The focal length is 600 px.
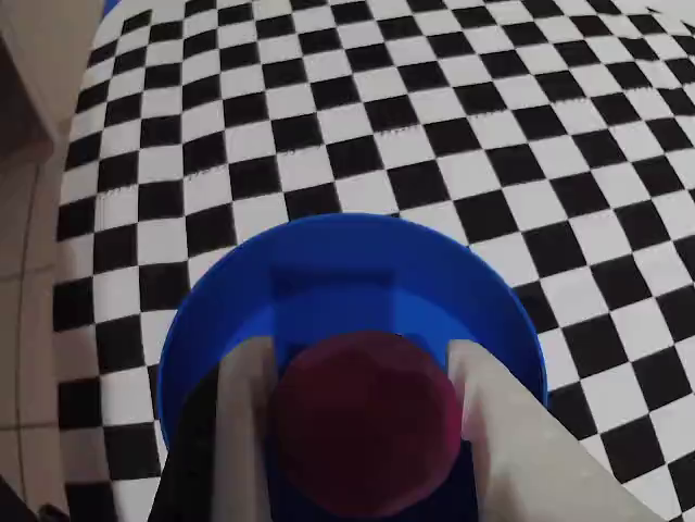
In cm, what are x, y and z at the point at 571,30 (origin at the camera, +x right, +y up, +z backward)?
(9.7, 12.1, -28.5)

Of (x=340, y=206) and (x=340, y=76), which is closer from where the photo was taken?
(x=340, y=206)

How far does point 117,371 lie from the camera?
7.52 inches

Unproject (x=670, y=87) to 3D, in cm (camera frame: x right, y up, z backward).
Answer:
(14.4, 8.7, -26.3)

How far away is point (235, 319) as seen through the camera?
18.9 centimetres

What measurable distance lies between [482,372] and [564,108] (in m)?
0.185

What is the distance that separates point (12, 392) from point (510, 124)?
1.205m

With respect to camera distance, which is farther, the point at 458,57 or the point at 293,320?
the point at 458,57

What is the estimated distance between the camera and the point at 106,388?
0.187 metres

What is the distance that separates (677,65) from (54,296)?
32.3cm

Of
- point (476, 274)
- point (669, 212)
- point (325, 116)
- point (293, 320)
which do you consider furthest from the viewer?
point (325, 116)

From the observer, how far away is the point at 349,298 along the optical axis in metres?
0.202

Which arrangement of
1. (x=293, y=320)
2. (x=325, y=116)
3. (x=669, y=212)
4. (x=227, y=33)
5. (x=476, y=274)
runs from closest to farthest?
(x=476, y=274)
(x=293, y=320)
(x=669, y=212)
(x=325, y=116)
(x=227, y=33)

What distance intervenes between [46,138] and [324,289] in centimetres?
144.2

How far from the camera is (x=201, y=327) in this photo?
0.170 m

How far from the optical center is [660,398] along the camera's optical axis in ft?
0.599

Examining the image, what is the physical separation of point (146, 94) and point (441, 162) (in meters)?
0.154

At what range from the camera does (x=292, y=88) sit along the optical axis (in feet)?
0.870

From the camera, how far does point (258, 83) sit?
268mm

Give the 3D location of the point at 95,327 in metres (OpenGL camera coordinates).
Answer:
(-0.113, -0.027, -0.200)

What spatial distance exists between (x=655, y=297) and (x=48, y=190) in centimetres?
148.3

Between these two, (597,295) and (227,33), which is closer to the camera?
(597,295)

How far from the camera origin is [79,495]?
6.47 inches
